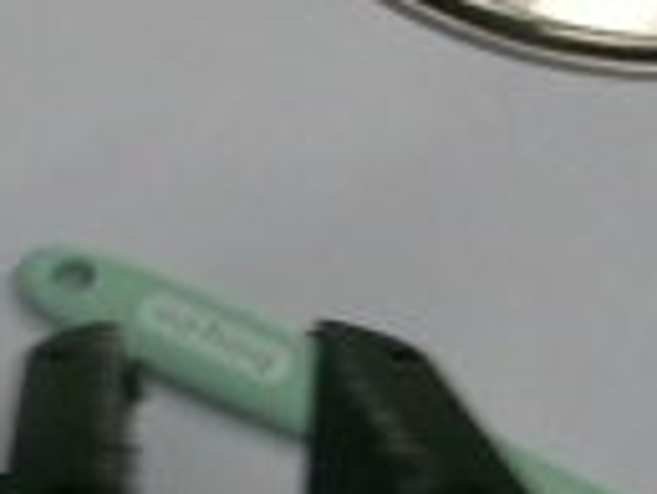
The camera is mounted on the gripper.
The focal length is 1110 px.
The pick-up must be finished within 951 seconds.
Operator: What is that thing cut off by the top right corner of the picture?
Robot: It is part of a shiny, curved metallic object with a rounded rim.
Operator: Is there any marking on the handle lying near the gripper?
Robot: Yes, it has a pale rounded label with blurry lettering on it.
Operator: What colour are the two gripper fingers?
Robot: The gripper fingers are a very dark, nearly black colour.
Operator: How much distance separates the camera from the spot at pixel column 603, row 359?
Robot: Approx. 18.8 cm.
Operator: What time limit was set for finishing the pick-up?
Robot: The time limit is 951 seconds.
